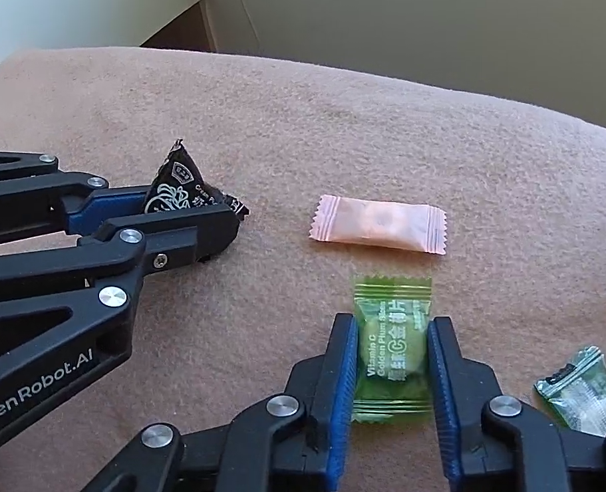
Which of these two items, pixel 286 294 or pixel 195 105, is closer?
pixel 286 294

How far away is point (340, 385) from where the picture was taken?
8.9cm

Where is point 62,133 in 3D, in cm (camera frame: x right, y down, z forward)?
(-15.5, -6.5, 21.9)

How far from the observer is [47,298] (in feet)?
0.267

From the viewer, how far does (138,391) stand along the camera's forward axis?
129mm

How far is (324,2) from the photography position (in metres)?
0.545

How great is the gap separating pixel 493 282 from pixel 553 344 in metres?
0.030

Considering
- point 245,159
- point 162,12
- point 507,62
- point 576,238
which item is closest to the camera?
point 576,238

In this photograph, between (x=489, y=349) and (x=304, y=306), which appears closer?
(x=489, y=349)

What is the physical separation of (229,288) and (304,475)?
86mm

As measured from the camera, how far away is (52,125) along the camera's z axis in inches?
8.95

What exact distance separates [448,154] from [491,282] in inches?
2.49

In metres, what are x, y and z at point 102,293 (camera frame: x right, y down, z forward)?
(-0.049, 0.012, 0.091)

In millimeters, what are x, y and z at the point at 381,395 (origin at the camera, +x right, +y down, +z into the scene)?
(21, 44, 113)

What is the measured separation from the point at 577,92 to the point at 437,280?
539 millimetres

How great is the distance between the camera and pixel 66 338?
75 mm

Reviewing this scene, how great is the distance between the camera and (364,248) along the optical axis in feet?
0.474

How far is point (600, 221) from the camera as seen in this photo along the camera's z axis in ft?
0.434

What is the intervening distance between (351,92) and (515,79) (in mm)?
454

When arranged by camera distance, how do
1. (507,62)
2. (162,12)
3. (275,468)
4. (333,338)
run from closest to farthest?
(275,468) < (333,338) < (507,62) < (162,12)

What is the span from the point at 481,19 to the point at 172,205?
0.518 meters

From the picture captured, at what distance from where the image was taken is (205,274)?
0.150 metres

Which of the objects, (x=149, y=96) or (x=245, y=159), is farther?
(x=149, y=96)
